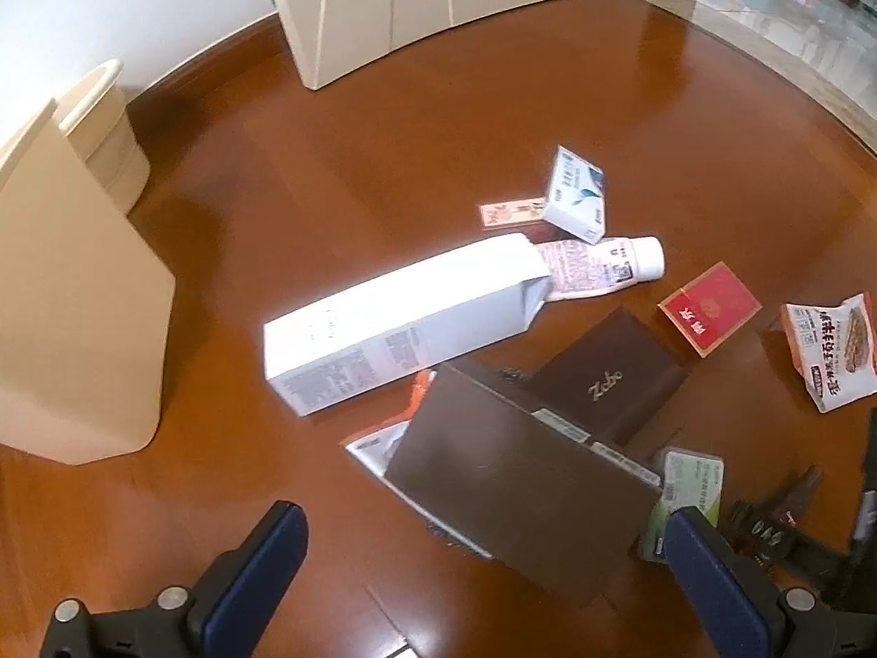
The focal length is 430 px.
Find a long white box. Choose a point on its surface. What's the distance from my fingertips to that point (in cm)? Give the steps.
Where the fingertips would meet: at (479, 497), depth ≈ 13.1 cm
Long white box: at (445, 306), depth ≈ 27.4 cm
Ahead = object depth - fingertip depth = 27.4 - 13.1 = 14.3 cm
Right of the fingertips ≈ -2.2 cm
Down from the fingertips ≈ -8.5 cm
Total distance = √(ahead² + right² + down²) = √(14.3² + (-2.2)² + (-8.5)²) = 16.8 cm
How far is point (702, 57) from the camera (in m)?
0.515
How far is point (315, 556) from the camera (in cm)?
27.4
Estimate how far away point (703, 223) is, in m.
0.368
